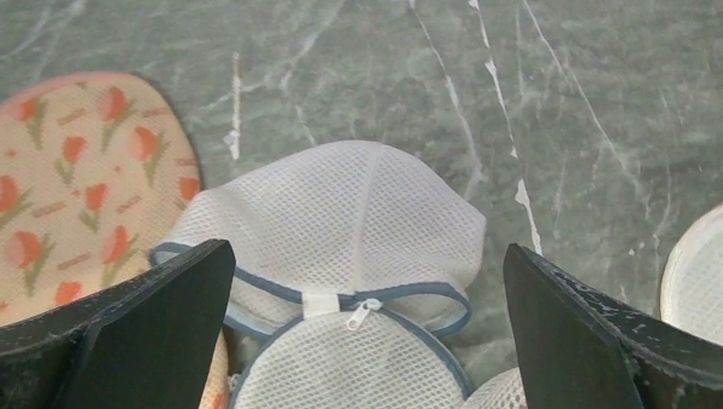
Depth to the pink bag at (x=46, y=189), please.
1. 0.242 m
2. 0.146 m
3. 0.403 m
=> 3. 0.403 m
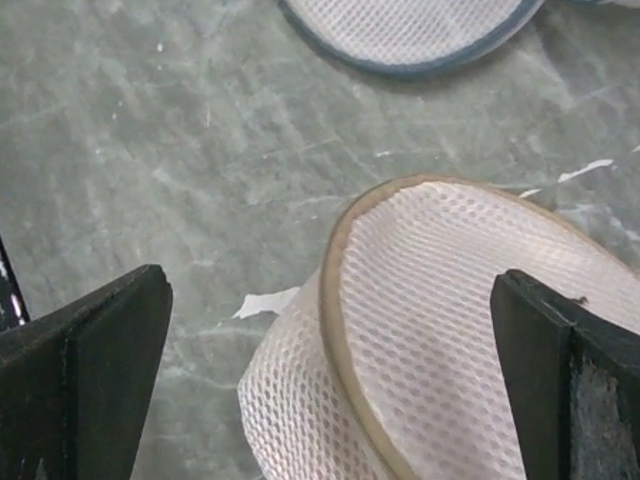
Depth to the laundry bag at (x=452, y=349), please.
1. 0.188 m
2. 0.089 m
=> 1. 0.188 m
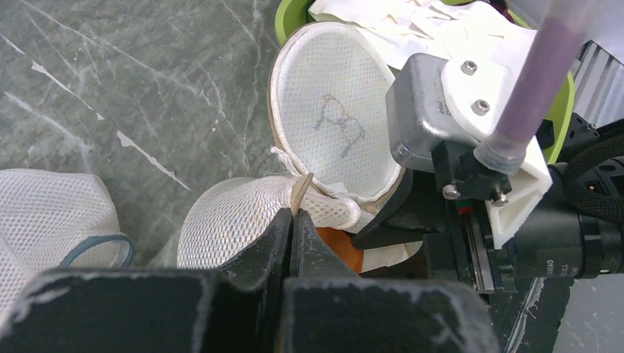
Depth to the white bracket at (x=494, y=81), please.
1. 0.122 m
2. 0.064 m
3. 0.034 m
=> 1. 0.122 m
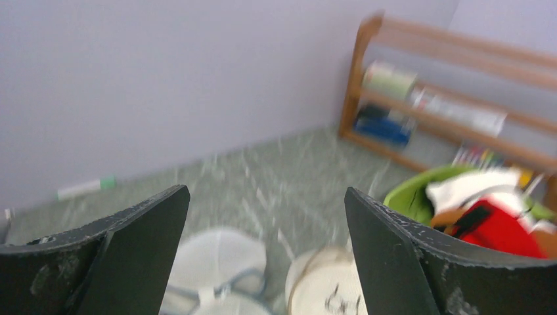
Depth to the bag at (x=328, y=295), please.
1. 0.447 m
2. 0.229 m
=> 1. 0.447 m
